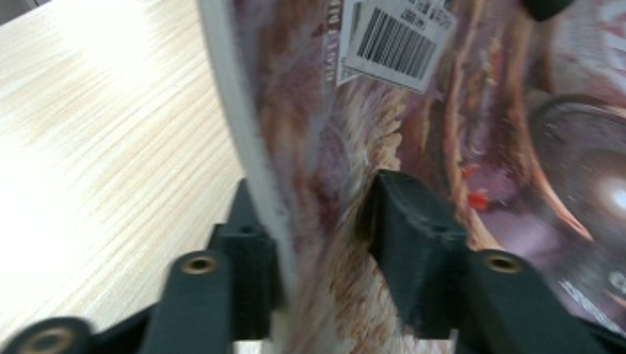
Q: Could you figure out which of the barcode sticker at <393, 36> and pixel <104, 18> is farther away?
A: Pixel <104, 18> sits farther back.
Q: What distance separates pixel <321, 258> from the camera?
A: Approximately 8.4 cm.
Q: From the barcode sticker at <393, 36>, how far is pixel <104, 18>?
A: approx 34.0 cm
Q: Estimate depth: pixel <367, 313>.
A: 10.1 cm or so.
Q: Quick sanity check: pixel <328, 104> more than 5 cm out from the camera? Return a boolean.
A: true
